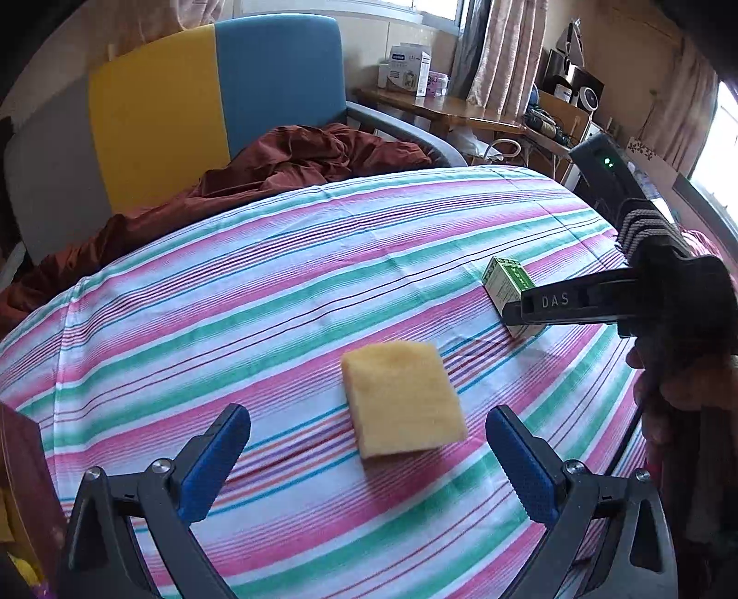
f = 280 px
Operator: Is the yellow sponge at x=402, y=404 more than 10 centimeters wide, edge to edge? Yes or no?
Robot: No
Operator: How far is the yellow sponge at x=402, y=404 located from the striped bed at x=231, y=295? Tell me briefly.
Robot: Straight line: 16.5 centimeters.
